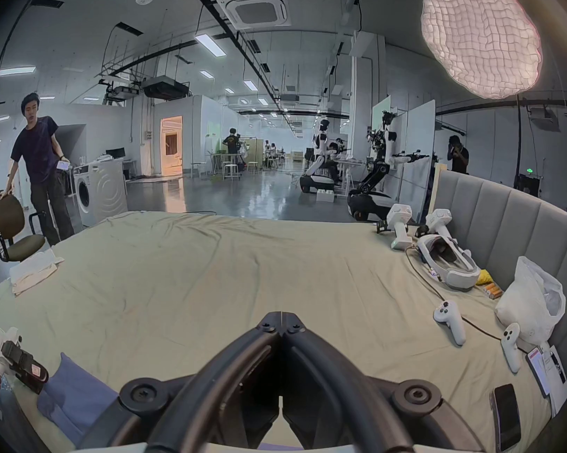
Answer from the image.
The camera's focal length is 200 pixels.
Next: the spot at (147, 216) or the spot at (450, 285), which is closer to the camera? the spot at (450, 285)
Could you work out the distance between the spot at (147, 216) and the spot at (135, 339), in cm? 89.7 centimeters
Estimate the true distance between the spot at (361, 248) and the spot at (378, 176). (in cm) 207.9 centimeters
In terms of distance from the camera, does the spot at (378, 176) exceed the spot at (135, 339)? yes
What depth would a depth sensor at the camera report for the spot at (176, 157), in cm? 650.6 centimeters
